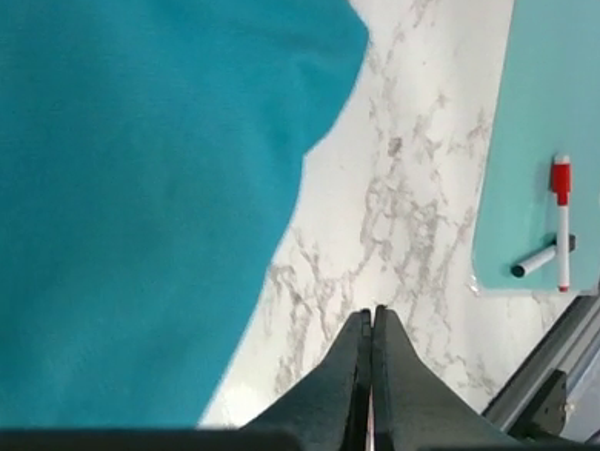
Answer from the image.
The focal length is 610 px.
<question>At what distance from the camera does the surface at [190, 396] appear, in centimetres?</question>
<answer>19.3 centimetres or so.</answer>
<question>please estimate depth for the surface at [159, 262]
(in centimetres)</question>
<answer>18.2 centimetres or so.</answer>
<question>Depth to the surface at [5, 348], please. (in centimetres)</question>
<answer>Close to 14.8 centimetres.</answer>
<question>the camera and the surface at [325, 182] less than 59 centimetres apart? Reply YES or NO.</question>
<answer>YES.</answer>
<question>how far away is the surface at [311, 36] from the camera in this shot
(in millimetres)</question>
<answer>Looks like 206 millimetres.</answer>
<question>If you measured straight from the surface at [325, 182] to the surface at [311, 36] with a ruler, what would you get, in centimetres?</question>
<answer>Somewhere around 8.3 centimetres.</answer>
